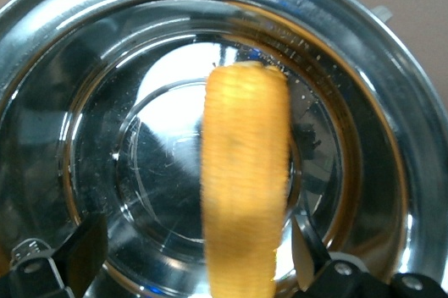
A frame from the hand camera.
Query: Along the gripper's pointing direction, how far is the fingertip plane from the perforated steel steamer pot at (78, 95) in m?
Result: about 0.040 meters
Query: In this wrist-cam shot, should you move up or down to point straight at the corn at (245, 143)?
Result: up
Query: Is the corn leftward or rightward of the gripper?
Result: right
Query: In the wrist image, what vertical offset does the perforated steel steamer pot have from the end effector's pointing axis in m?
Result: up: 0.061 meters
Query: Please say if the perforated steel steamer pot is on the left or right of the tool.
Result: left
